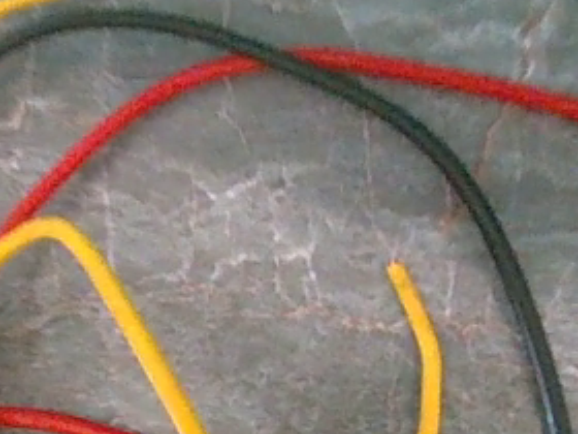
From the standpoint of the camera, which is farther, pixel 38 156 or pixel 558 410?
pixel 38 156

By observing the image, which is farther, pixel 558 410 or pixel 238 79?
pixel 238 79

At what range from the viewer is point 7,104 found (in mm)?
143

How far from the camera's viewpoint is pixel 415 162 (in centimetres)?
13.1

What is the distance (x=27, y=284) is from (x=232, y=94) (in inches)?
1.88

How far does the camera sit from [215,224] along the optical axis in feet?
0.436

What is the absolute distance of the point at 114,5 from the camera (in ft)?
0.475

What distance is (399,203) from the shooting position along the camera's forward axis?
0.130 metres

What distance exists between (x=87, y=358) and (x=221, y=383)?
23 mm

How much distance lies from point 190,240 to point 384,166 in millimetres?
34

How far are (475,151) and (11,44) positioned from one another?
0.271 feet

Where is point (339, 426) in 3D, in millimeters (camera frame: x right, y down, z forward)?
(7, 32, 123)

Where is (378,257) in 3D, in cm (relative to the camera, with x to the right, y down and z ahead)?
(1.4, 0.6, 12.8)

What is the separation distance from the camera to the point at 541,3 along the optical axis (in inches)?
5.27

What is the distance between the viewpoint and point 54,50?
14.5 centimetres

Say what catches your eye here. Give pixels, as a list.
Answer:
- red cable [537,100]
- yellow cable [116,300]
- black cable [368,98]

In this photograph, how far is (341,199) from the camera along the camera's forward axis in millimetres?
131
